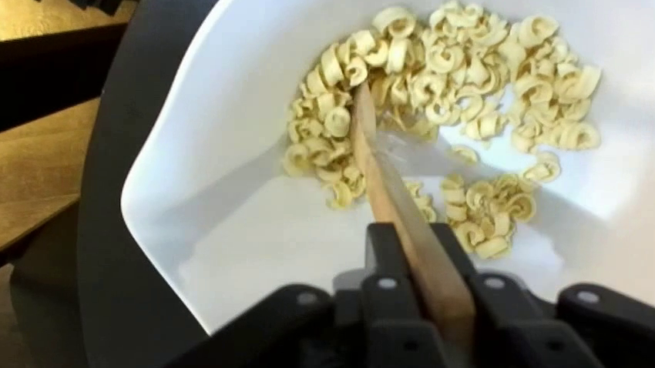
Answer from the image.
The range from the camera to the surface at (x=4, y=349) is 1.61 m.
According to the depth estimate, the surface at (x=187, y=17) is 0.41 m from the camera.
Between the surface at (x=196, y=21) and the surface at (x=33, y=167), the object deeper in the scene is the surface at (x=33, y=167).
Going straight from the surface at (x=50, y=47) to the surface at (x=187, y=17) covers 0.34 m.
